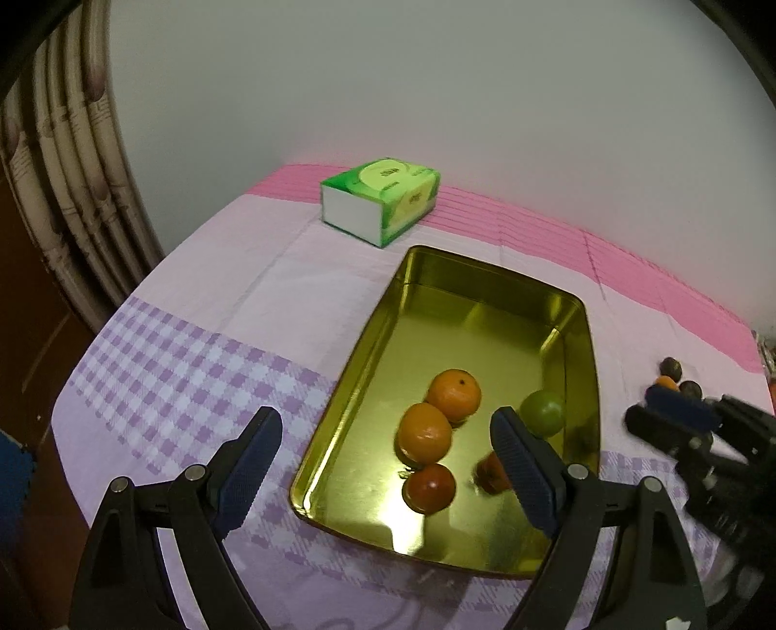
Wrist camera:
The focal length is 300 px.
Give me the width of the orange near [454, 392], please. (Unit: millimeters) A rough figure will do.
It measures about 37 millimetres.

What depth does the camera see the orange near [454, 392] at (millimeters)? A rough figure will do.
Estimated at 194 millimetres.

